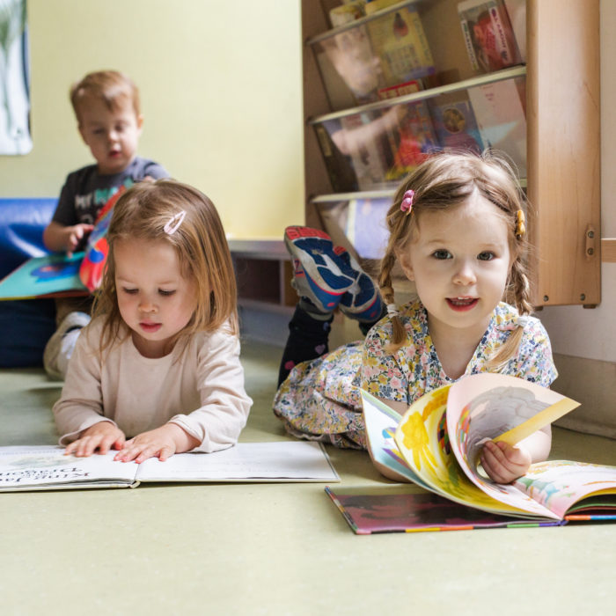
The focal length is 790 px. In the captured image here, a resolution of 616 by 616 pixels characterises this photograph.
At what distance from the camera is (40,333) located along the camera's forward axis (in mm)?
2605

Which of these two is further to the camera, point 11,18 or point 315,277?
point 11,18

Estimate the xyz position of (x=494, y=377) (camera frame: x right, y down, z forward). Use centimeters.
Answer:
(25, 9, 105)

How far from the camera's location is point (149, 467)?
4.01ft

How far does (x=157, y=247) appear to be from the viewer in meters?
1.36

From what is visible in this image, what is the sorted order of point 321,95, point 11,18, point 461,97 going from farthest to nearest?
point 11,18 → point 321,95 → point 461,97

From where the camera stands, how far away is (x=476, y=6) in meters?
1.70

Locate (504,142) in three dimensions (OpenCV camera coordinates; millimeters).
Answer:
(415, -350, 1658)

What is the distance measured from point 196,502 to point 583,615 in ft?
1.82

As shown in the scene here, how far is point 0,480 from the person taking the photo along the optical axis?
117 cm

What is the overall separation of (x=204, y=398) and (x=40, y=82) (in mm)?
2411

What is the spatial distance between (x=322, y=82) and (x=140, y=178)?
2.47 feet

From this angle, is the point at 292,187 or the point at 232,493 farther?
the point at 292,187

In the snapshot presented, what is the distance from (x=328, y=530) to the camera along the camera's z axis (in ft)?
3.18

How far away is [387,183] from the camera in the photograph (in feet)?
7.35

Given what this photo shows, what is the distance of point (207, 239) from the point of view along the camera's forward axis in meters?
1.43

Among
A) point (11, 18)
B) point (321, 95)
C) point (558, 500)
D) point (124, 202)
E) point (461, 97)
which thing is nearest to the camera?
point (558, 500)

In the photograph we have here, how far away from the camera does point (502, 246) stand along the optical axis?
122cm

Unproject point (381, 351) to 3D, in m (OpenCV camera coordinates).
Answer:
(0.12, 0.07, 1.31)

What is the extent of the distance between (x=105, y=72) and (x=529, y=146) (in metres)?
1.95

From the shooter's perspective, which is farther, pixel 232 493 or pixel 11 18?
pixel 11 18

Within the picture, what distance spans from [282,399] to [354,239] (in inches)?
31.8

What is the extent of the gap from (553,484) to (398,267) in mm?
1042
